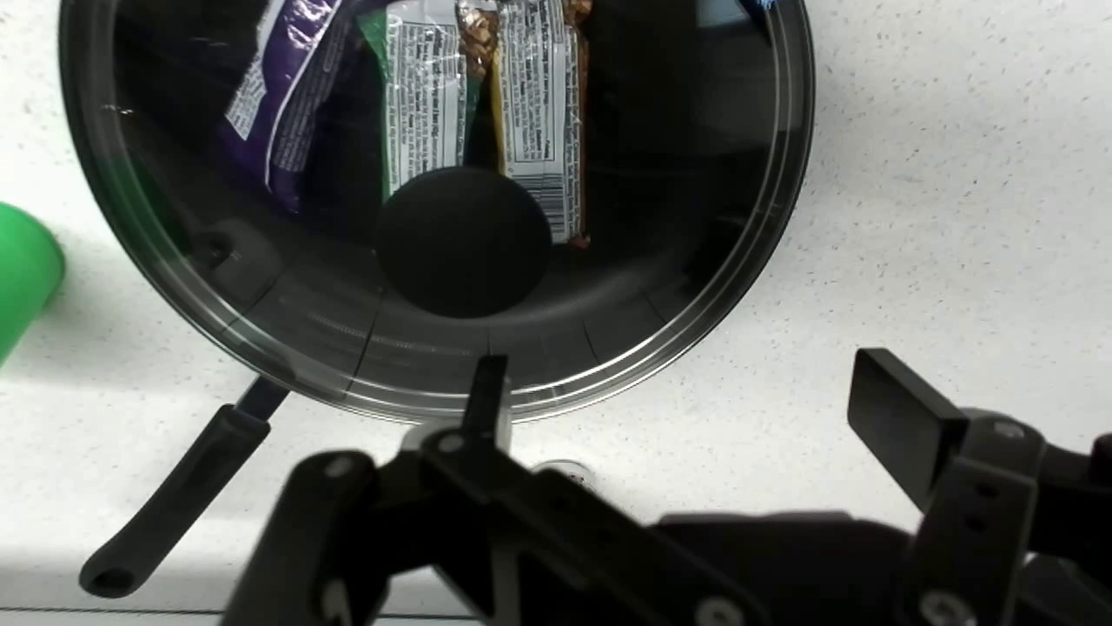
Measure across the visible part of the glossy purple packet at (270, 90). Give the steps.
Real span ≈ 3.4 cm
Edge pixels: (241, 82), (319, 105)
Span in the image = √((319 - 241)² + (105 - 82)²) = 81 px
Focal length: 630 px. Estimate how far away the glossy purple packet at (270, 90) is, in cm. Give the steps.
Depth = focal length · real span / span in the image = 630 · 3.4 / 81 = 26.4 cm
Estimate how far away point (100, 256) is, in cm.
32.7
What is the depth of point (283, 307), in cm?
31.9
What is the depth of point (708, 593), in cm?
7.2
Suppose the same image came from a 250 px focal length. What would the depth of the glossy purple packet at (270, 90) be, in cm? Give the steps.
Depth = focal length · real span / span in the image = 250 · 3.4 / 81 = 10.5 cm
